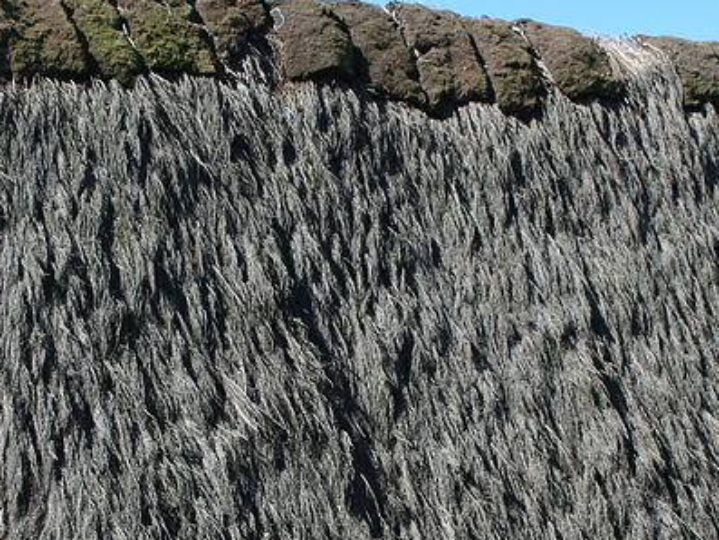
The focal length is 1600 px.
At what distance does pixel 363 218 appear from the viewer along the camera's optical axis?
34.6ft

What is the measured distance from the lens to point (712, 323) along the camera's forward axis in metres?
11.3

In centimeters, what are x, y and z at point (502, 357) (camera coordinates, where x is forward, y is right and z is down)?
(1028, 92, 56)

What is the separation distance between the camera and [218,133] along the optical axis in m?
10.4

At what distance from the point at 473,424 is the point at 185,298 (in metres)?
1.94

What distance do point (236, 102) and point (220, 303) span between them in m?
1.68

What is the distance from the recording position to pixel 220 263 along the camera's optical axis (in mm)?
9730

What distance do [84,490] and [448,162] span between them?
403cm

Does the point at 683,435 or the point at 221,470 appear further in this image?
the point at 683,435

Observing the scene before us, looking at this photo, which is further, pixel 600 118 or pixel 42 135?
pixel 600 118

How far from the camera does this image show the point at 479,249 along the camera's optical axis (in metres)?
10.8

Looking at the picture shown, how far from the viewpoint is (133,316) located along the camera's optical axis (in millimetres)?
9179

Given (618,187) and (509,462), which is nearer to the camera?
(509,462)

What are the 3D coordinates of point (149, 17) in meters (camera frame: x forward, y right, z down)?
(10.77, -1.39, -1.67)

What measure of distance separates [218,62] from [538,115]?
2482 millimetres

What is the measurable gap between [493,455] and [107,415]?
2463mm

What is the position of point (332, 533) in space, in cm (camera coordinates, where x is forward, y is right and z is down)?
(885, -15, 147)

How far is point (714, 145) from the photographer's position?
12.5 m

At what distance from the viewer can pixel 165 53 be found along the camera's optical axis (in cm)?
1062

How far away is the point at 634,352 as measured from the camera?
10.8 m

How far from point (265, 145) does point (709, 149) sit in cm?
380
